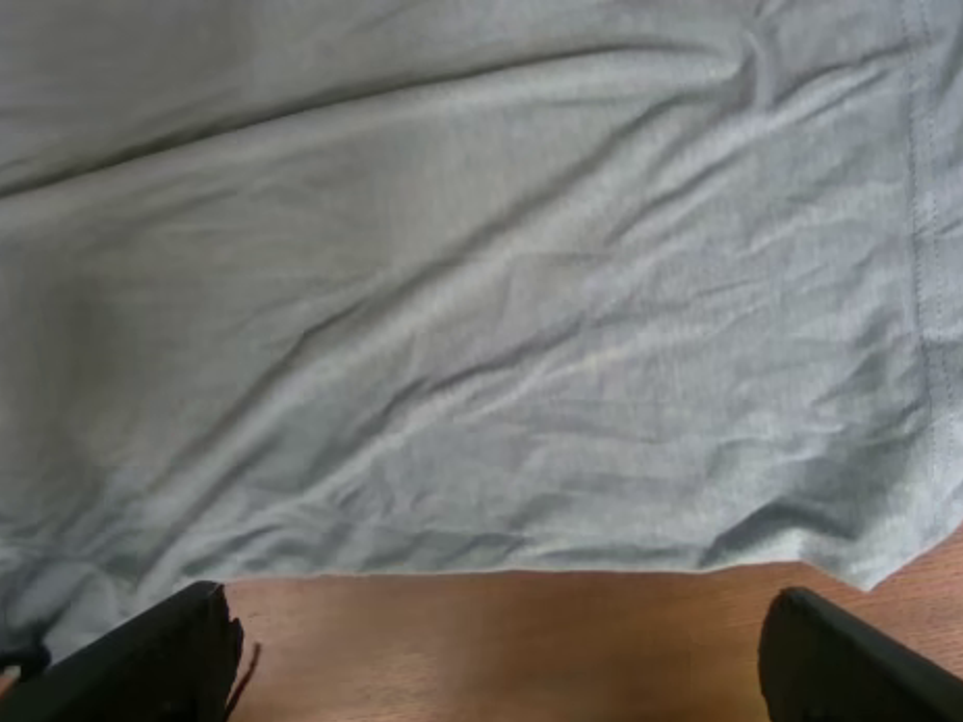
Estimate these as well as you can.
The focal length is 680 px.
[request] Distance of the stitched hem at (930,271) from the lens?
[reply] 240 mm
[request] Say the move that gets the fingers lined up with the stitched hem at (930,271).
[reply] 154 mm right, 4 mm up
